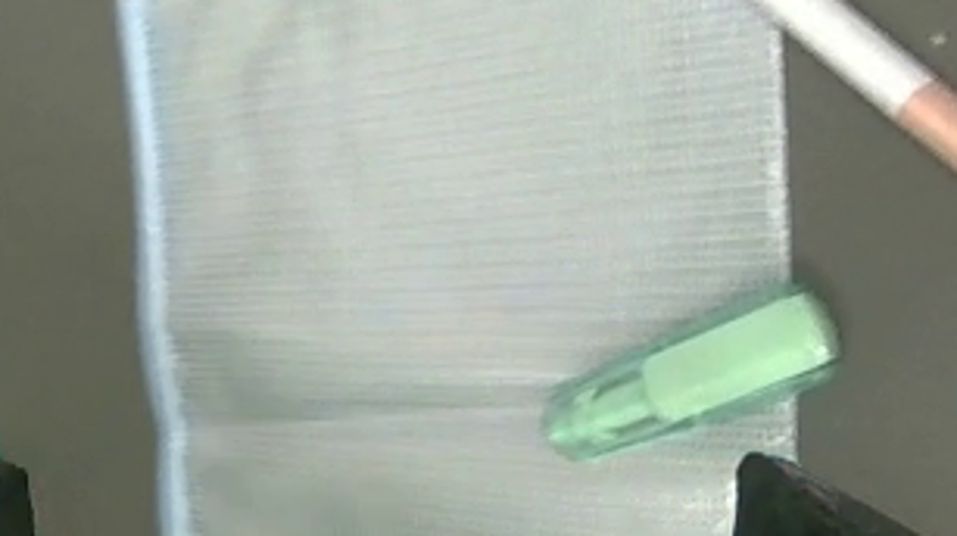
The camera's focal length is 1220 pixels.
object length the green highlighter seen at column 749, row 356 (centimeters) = 8.4
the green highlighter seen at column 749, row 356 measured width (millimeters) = 24
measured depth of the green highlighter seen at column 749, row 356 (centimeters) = 31.0
